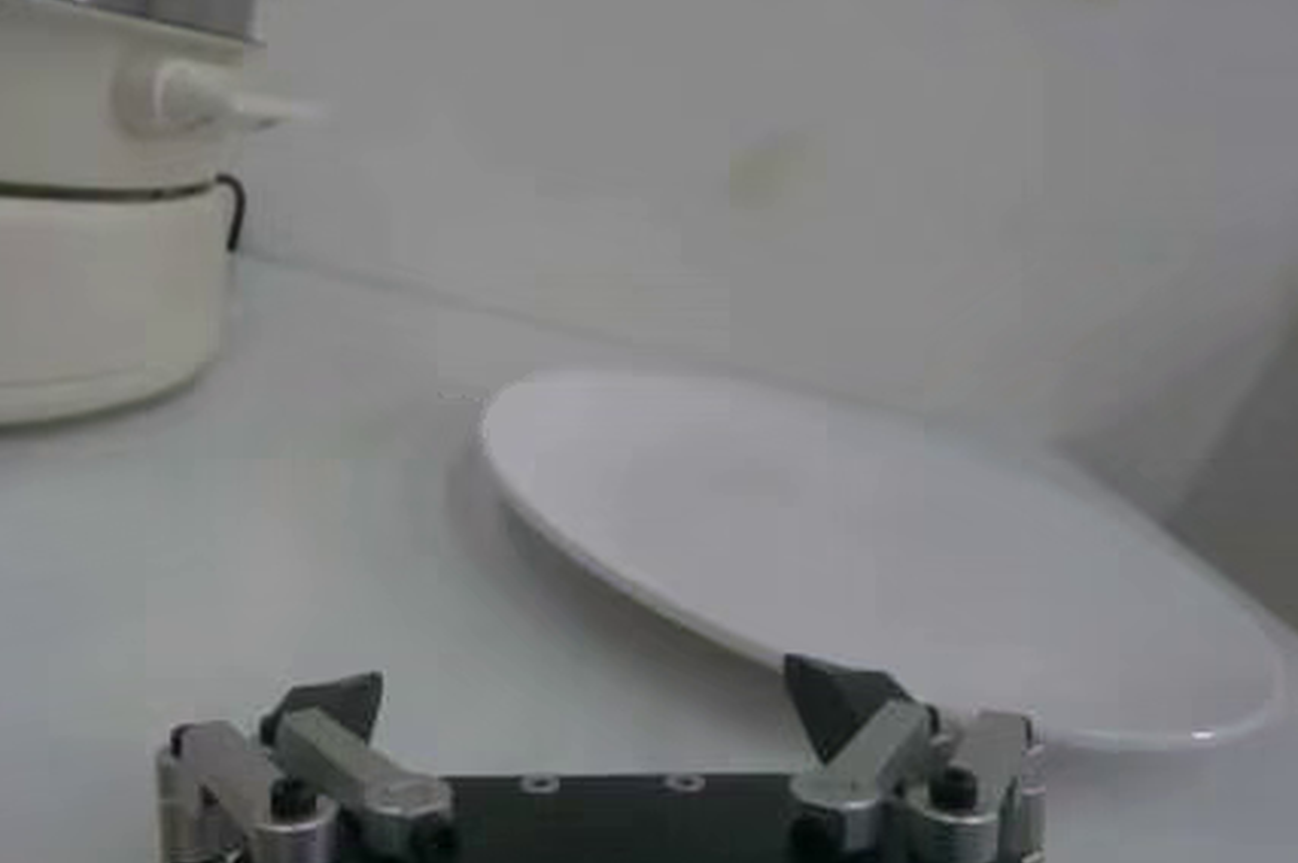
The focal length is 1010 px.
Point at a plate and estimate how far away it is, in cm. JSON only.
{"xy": [849, 536], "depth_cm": 44.6}
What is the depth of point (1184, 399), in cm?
71.4
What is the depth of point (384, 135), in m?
0.689
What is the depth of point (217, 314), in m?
0.455
